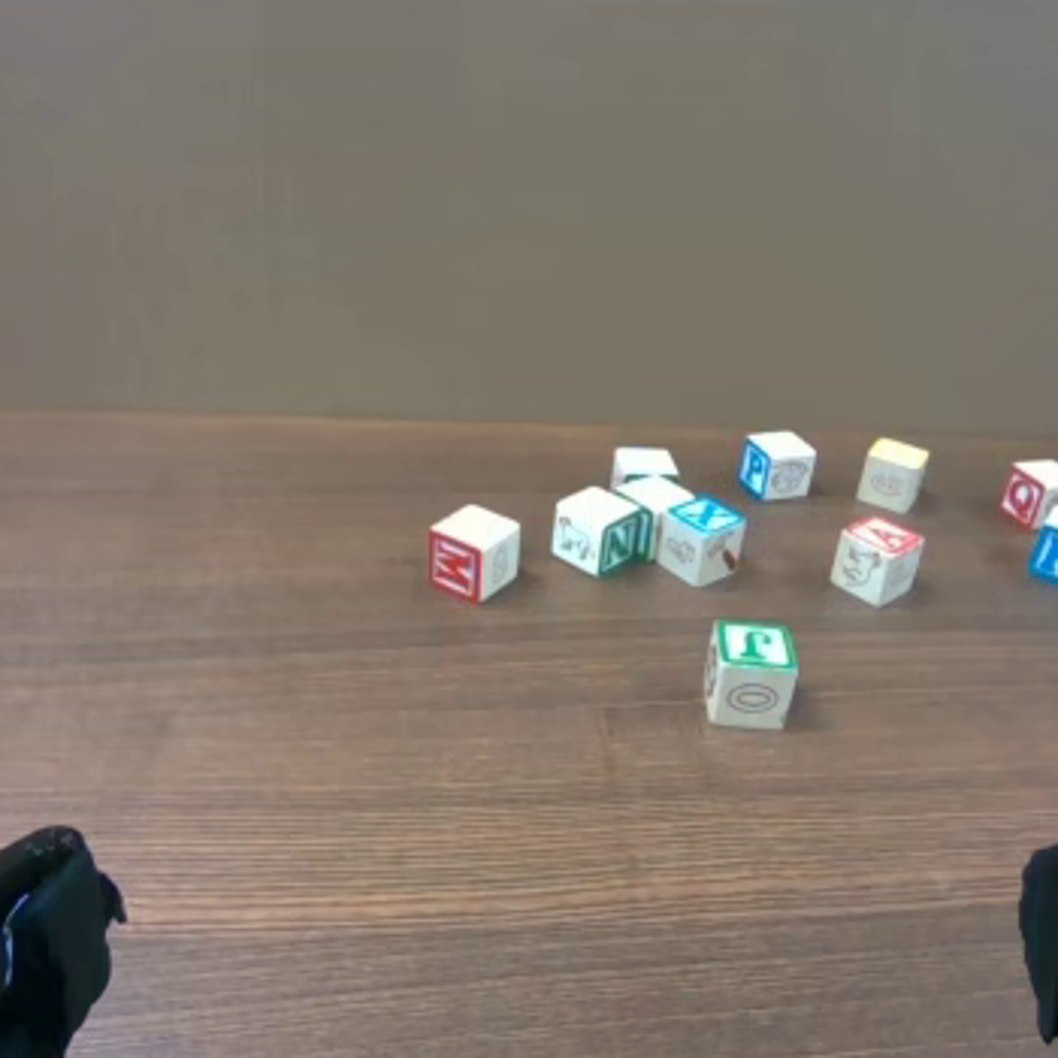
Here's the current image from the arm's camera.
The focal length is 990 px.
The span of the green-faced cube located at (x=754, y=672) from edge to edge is 3.4 centimetres.
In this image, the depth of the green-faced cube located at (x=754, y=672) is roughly 37.4 centimetres.
